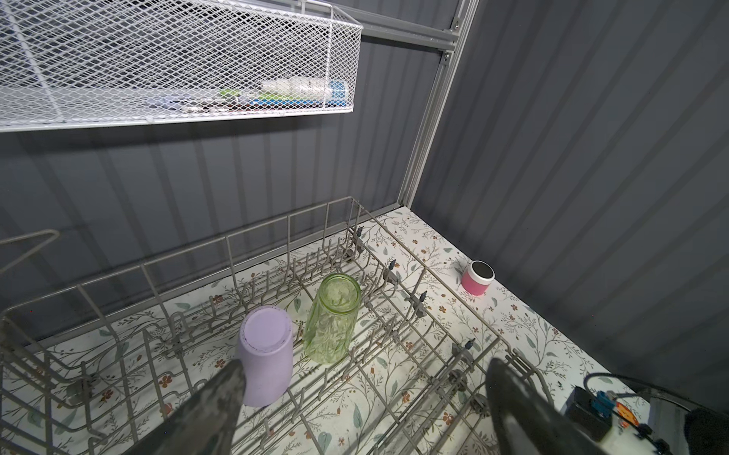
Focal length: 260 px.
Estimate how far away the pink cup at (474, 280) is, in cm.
63.0
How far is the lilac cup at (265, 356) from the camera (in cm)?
29.3
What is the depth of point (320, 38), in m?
0.34
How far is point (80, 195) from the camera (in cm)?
35.3
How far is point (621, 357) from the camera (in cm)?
57.1
